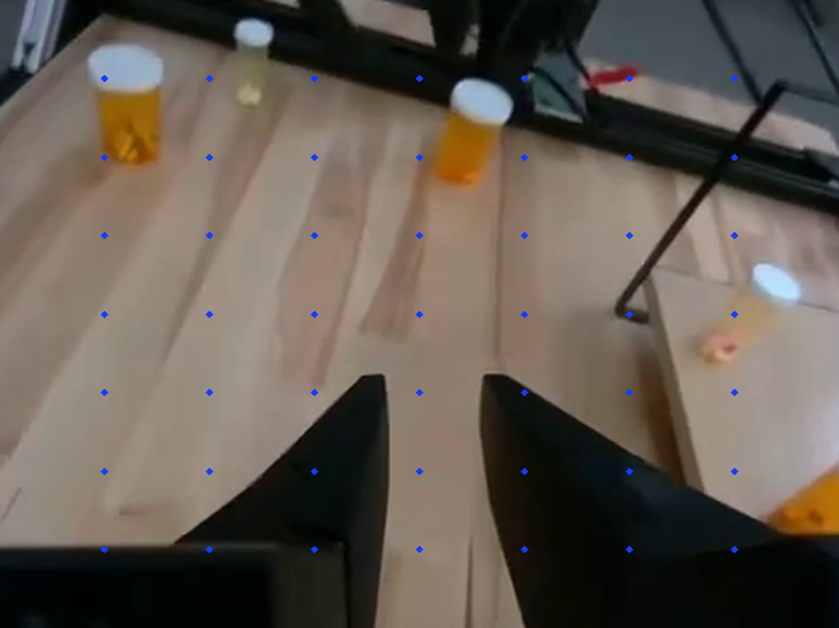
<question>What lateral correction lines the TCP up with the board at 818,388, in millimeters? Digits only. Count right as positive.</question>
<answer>+244</answer>
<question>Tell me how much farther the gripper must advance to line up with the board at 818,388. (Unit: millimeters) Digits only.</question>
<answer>240</answer>
